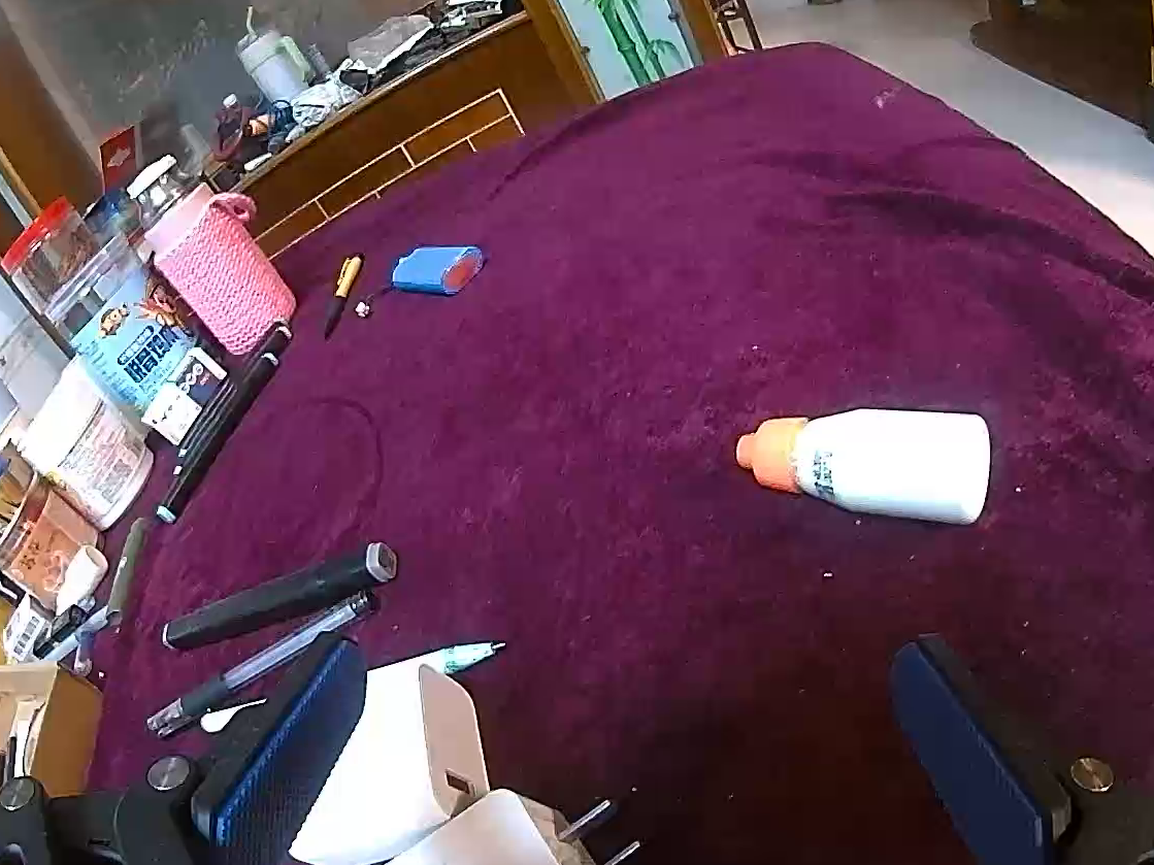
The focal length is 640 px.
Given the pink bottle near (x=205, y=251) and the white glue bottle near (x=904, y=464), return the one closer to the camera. The white glue bottle
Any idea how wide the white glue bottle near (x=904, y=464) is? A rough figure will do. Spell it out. Three centimetres
